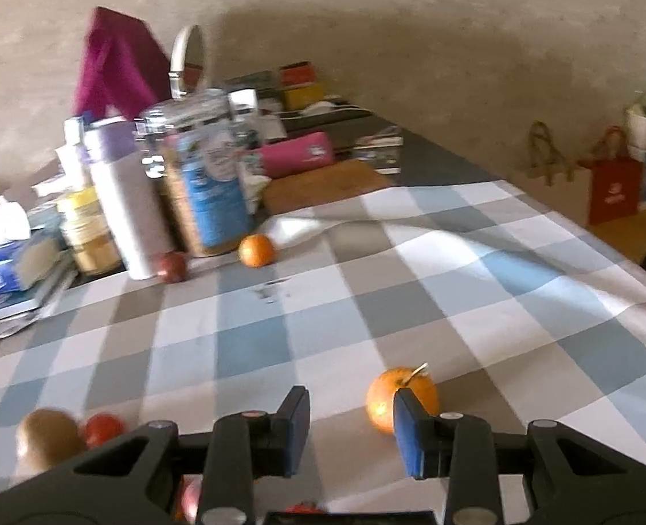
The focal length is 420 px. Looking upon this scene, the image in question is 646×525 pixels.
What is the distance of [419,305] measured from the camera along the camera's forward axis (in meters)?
0.356

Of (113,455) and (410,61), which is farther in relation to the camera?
(410,61)

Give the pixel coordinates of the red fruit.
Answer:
(102, 429)

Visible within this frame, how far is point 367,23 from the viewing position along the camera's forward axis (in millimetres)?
1424

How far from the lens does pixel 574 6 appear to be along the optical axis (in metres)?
1.453

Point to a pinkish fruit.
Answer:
(191, 497)

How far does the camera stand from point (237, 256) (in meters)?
0.498

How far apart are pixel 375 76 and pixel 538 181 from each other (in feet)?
2.840

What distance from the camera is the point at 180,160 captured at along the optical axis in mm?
444

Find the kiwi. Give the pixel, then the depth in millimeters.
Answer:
(49, 435), 237 millimeters

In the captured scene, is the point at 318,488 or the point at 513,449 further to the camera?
the point at 318,488

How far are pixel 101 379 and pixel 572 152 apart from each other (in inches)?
82.43

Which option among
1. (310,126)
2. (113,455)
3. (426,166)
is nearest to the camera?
(113,455)

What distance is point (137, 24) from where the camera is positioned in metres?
1.052

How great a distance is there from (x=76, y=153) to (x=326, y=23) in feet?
3.868

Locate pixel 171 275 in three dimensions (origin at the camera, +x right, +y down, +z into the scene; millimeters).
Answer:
(-168, 13, 455)

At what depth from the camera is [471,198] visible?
1.735 feet

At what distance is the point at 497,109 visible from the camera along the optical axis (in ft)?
5.372

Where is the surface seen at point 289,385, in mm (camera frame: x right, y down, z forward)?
(-25, 89, 302)

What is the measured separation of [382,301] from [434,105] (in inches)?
57.07
